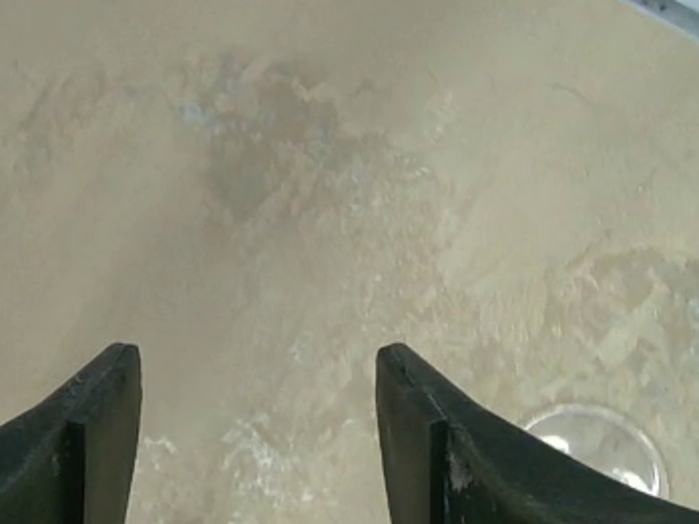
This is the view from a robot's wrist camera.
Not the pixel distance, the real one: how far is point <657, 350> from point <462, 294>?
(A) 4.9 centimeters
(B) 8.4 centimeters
B
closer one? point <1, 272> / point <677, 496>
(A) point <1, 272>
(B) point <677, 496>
B
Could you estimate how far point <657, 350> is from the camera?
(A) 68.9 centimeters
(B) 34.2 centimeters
B
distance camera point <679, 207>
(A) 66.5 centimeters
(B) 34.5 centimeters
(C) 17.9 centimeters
B
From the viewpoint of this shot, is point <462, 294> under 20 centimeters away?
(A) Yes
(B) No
B
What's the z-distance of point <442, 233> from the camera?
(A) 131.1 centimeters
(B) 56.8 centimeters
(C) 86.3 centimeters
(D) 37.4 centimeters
D
